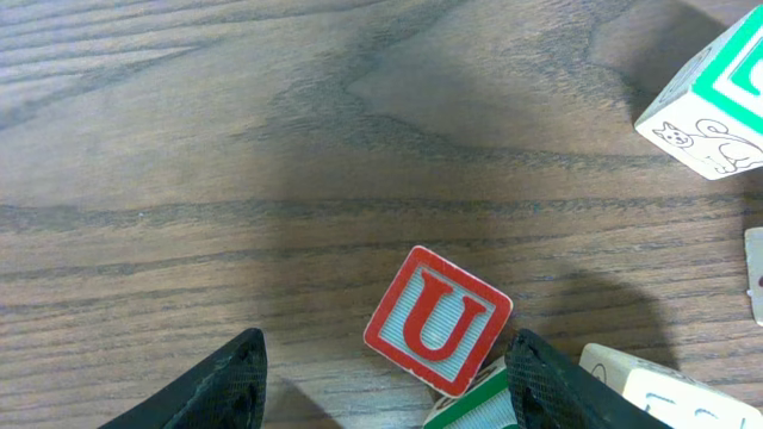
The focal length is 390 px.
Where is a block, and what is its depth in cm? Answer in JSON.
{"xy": [441, 315], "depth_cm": 10.1}
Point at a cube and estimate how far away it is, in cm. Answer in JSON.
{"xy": [700, 120], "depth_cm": 10.5}
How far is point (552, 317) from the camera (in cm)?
12.5
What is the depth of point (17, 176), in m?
0.161
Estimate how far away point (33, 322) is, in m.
0.152
